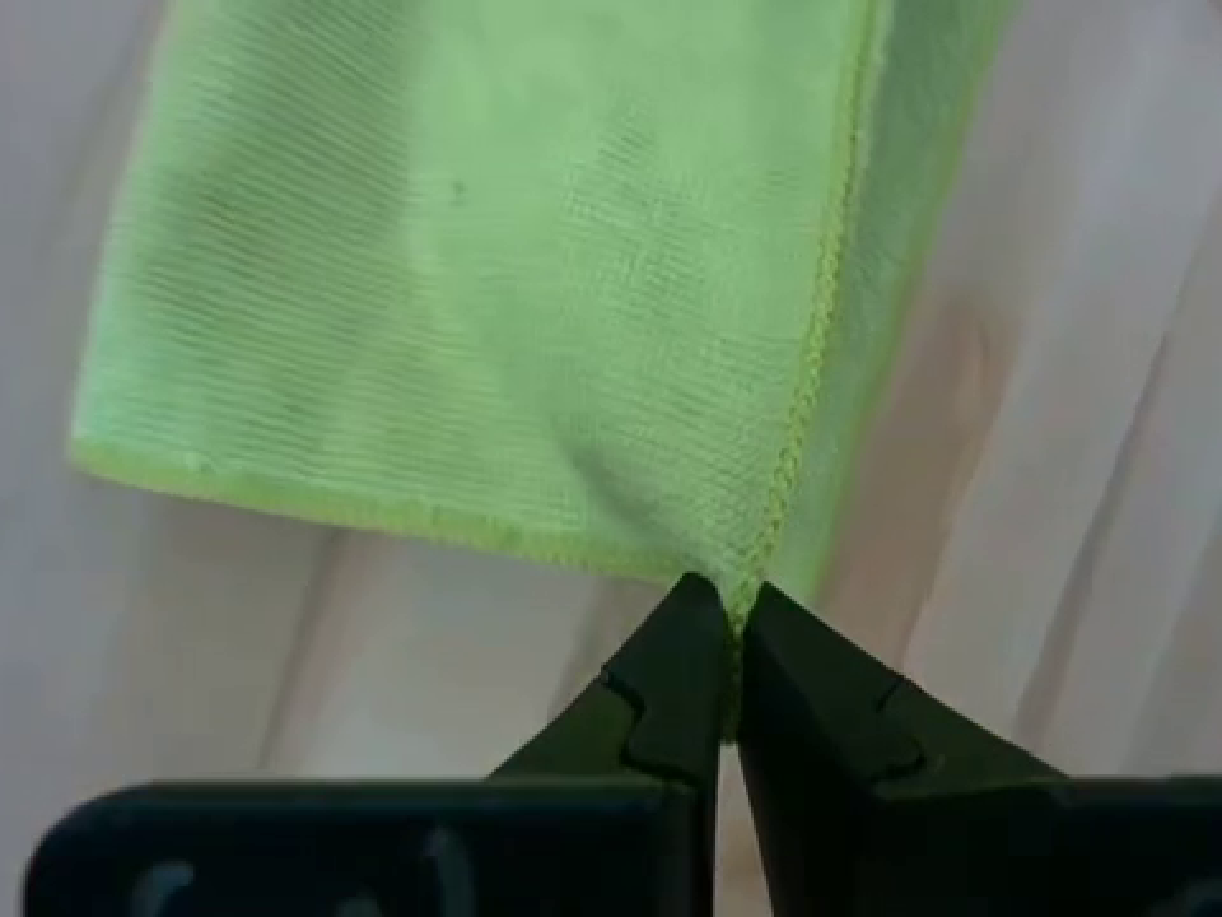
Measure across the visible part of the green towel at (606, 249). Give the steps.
True span ≈ 15.1 cm
Opposite edges: (136, 152), (902, 311)
Span in pixels = sqrt((902 - 136)^2 + (311 - 152)^2) = 782 px
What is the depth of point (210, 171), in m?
0.130
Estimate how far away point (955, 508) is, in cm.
20.8
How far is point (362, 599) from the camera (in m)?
0.165
